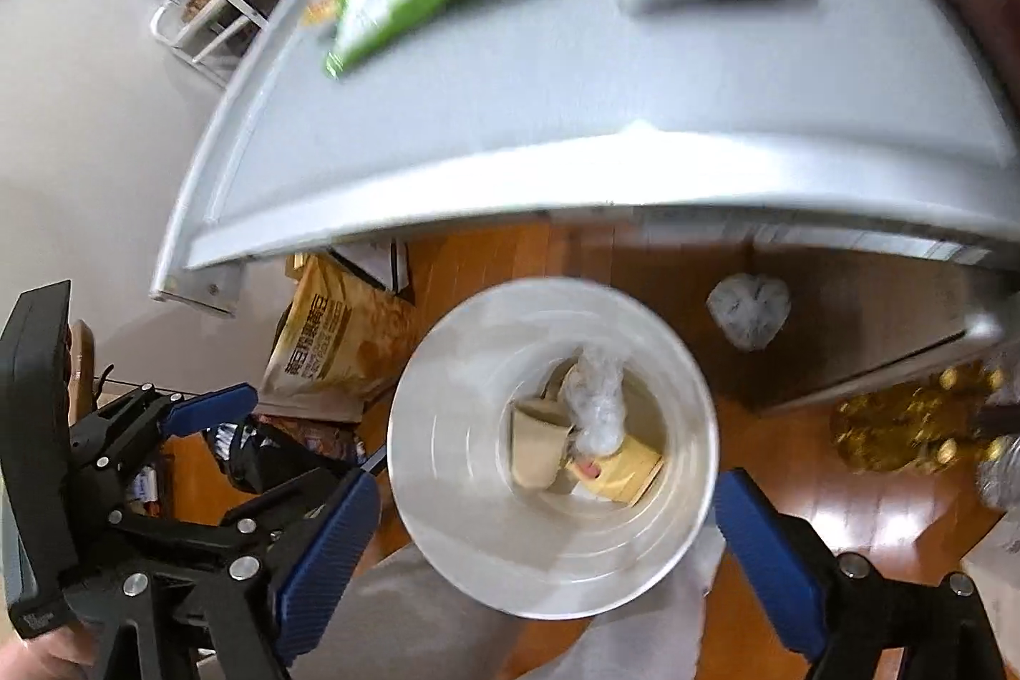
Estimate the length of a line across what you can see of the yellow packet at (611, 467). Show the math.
True size ≈ 7.8 cm
Edges: (595, 494), (631, 436)
Size in the image = √((631 - 595)² + (494 - 436)²) = 68 px
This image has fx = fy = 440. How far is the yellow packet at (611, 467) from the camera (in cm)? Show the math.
Depth = focal length · true size / size in the image = 440 · 7.8 / 68 = 50.5 cm
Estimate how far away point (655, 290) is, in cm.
83.7
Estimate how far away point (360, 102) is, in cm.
15.6
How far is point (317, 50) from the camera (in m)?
0.189
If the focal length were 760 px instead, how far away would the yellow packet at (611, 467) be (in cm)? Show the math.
Depth = focal length · true size / size in the image = 760 · 7.8 / 68 = 87.2 cm
